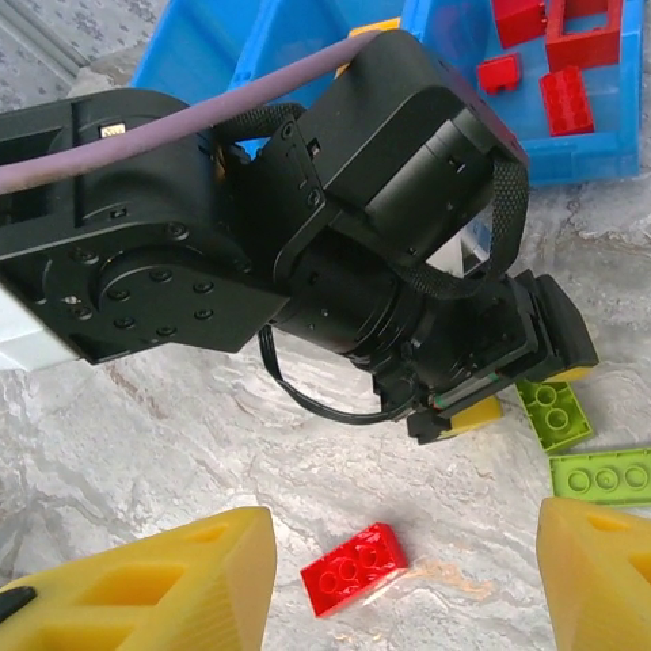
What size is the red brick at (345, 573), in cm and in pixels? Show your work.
Real span ≈ 6.9 cm
Opposite edges: (308, 597), (399, 541)
Span in pixels = sqrt((399 - 308)^2 + (597 - 541)^2) = 107 px
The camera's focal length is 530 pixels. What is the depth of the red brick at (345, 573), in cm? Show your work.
Depth = focal length * real span / span in pixels = 530 * 6.9 / 107 = 34.2 cm
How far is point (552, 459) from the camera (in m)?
0.321
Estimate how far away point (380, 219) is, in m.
0.184
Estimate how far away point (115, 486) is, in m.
0.469
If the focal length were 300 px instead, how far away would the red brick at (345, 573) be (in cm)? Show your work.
Depth = focal length * real span / span in pixels = 300 * 6.9 / 107 = 19.3 cm
